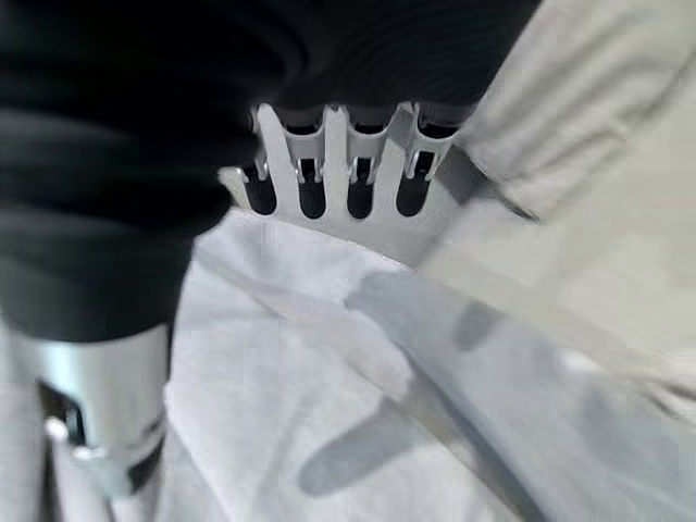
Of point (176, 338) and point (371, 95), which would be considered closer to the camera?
point (371, 95)

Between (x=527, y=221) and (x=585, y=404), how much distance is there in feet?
0.777

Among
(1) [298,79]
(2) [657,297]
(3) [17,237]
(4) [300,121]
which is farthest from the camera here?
(2) [657,297]

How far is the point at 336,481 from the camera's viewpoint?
0.149 m

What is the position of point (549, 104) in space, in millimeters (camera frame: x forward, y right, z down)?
(291, 184, -146)

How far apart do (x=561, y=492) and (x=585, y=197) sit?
0.855ft

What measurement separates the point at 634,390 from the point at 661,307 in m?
0.079

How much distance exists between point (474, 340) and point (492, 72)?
0.165m

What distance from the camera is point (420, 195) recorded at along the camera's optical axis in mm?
160

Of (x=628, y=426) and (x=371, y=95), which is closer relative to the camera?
(x=371, y=95)

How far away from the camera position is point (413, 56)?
0.215ft

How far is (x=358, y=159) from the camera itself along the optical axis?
156 millimetres

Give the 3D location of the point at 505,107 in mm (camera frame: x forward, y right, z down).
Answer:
(307, 154, -152)

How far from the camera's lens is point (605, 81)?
270 mm

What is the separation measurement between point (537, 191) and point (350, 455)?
1.006ft

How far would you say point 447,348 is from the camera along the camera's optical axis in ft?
0.685

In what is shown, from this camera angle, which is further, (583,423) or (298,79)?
(583,423)

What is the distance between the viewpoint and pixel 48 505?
12.9 centimetres

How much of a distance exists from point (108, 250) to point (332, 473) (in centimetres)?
13.9

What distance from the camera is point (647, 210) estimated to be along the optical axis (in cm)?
26.6

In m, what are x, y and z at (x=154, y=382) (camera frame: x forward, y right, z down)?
(0.064, -0.033, 0.020)

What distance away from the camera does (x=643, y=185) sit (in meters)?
0.275

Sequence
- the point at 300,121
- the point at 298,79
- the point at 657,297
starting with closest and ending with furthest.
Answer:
the point at 298,79
the point at 300,121
the point at 657,297
